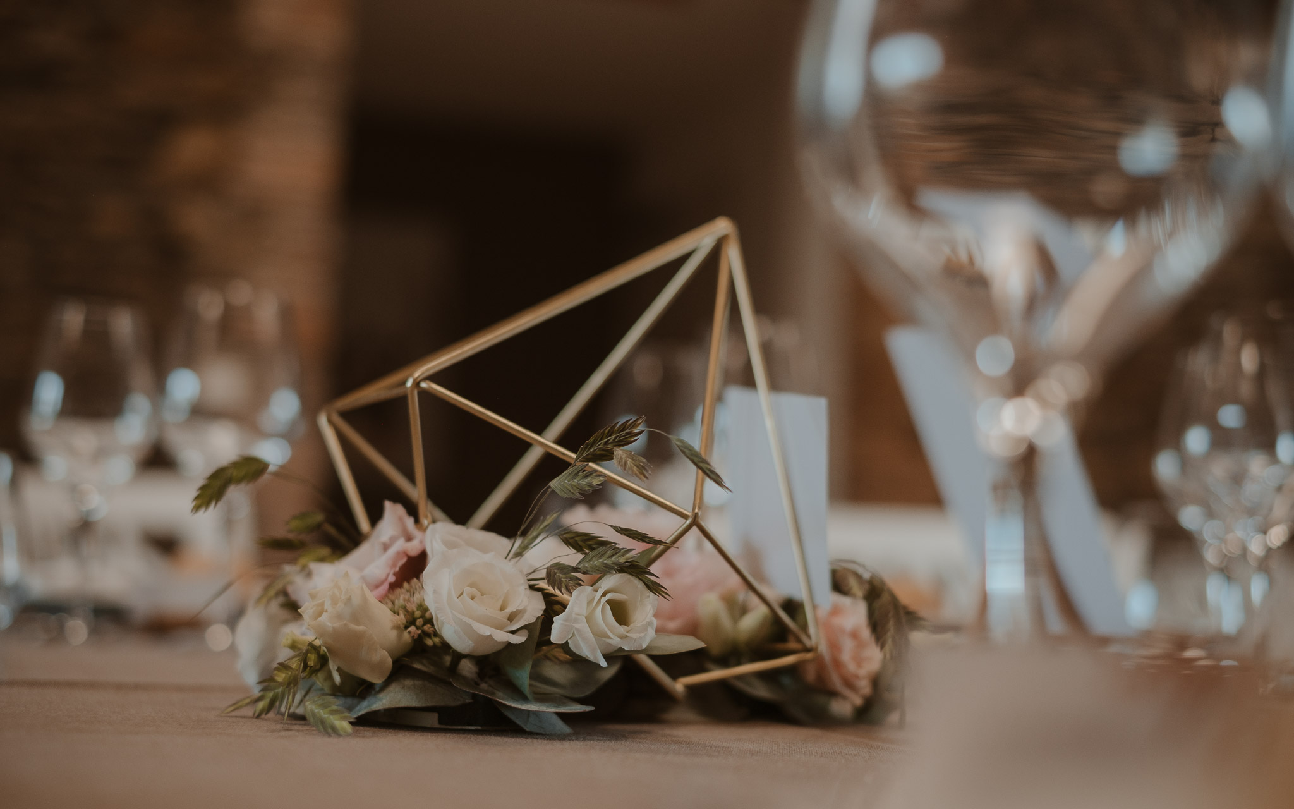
* **the wine glass near (90, 425) depth (from camera):** 1144 mm
* **est. length of the wine glass near (90, 425):** 225 mm
* **grip width for the white paper card near (973, 476):** 66 mm
* **the stemmed glass near (229, 401) span across:** 96 mm
* **point-to-point distance the stemmed glass near (229, 401)–the white paper card near (973, 476):** 579 mm
* **the metal wire frame width, estimated:** 184 mm
